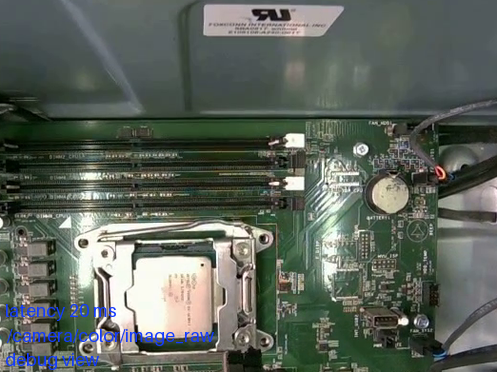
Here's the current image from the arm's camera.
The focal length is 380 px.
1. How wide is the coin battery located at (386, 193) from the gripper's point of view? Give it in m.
0.023m.
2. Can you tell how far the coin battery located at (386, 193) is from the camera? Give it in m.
0.196m.
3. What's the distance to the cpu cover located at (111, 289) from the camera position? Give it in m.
0.192m.
